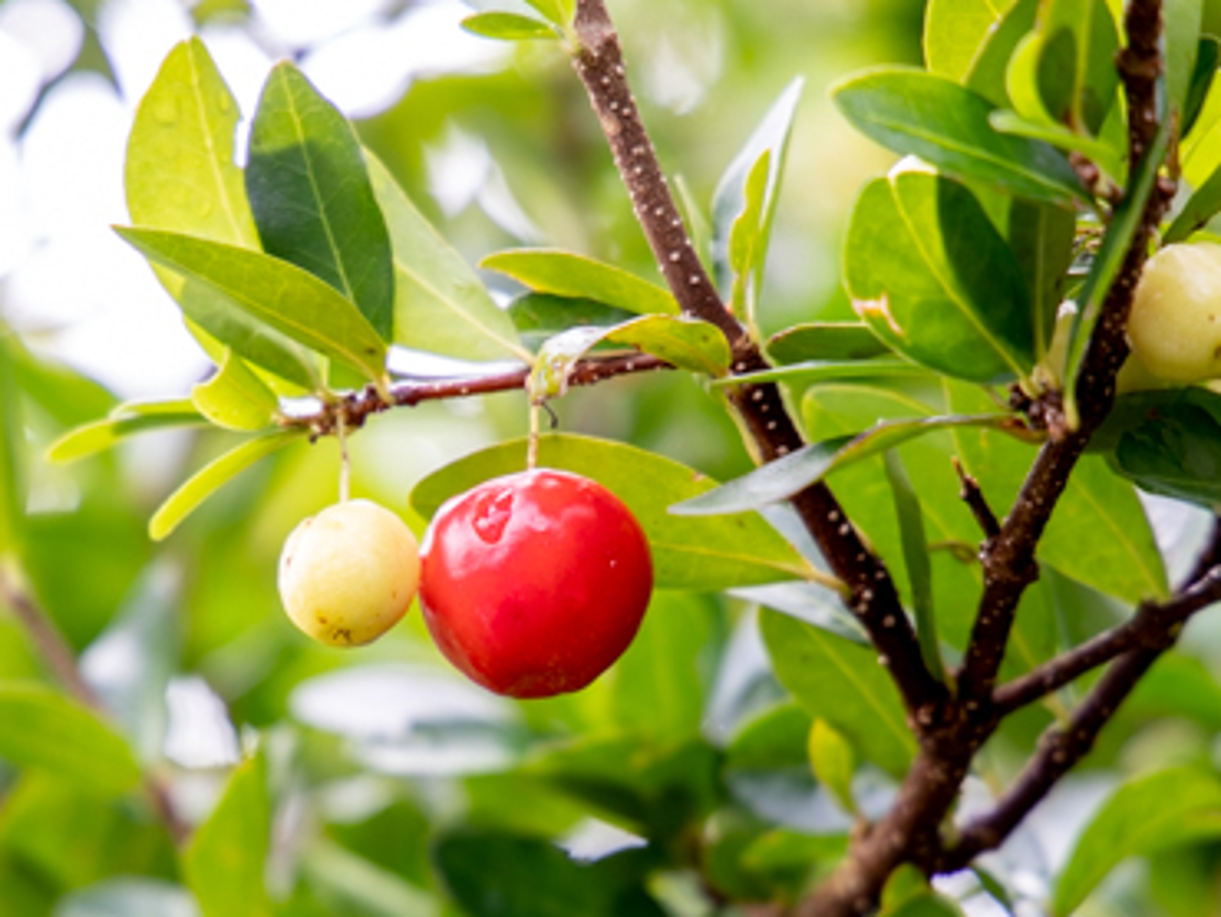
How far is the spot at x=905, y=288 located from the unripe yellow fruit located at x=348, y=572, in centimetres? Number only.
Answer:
5.7
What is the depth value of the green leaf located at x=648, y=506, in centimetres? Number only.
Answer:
27.1
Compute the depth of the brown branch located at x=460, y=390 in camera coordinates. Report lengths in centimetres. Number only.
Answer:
25.8
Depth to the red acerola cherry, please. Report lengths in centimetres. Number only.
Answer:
25.4
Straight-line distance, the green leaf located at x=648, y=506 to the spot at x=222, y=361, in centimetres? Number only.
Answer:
4.4
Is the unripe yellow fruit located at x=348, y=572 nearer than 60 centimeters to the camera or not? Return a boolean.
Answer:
True
